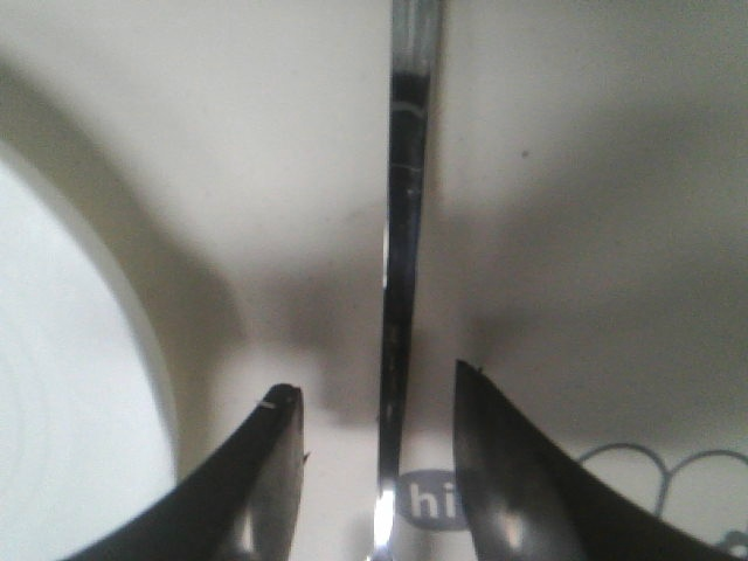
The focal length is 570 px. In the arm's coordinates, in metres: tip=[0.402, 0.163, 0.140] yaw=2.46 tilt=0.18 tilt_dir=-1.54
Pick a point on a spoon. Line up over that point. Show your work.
Spoon: pixel (416, 23)
Going straight down, the gripper lands at: (394, 382)
Error right in the picture ≈ 0.006 m
Error up in the picture ≈ 0.078 m
Picture right, in the arm's axes = (cos(yaw), sin(yaw)) = (cos(2.46), sin(2.46)) = (-0.777, 0.630)
Picture up, in the arm's axes = (-sin(yaw), cos(yaw)) = (-0.630, -0.777)
Move = error right * picture right + error up * picture up = 0.006 * (-0.777, 0.630) + 0.078 * (-0.630, -0.777) = (-0.054, -0.057) m
Goal = tip + move = (0.402, 0.163) + (-0.054, -0.057) = (0.348, 0.106) m
Length of the move = sqrt((-0.054)^2 + (-0.057)^2) = 0.079 m
Lined up already (within 0.02 m)? 0.079 >= 0.02, so no
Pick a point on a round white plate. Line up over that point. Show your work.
Round white plate: pixel (87, 455)
Going straight down, the gripper lands at: (394, 382)
Error right in the picture ≈ -0.078 m
Error up in the picture ≈ -0.020 m
Picture right, in the arm's axes = (cos(yaw), sin(yaw)) = (cos(2.46), sin(2.46)) = (-0.777, 0.630)
Picture up, in the arm's axes = (-sin(yaw), cos(yaw)) = (-0.630, -0.777)
Move = error right * picture right + error up * picture up = -0.078 * (-0.777, 0.630) + (-0.020) * (-0.630, -0.777) = (0.073, -0.034) m
Goal = tip + move = (0.402, 0.163) + (0.073, -0.034) = (0.475, 0.129) m
Length of the move = sqrt(0.073^2 + (-0.034)^2) = 0.081 m
Lined up already (within 0.02 m)? 0.081 >= 0.02, so no
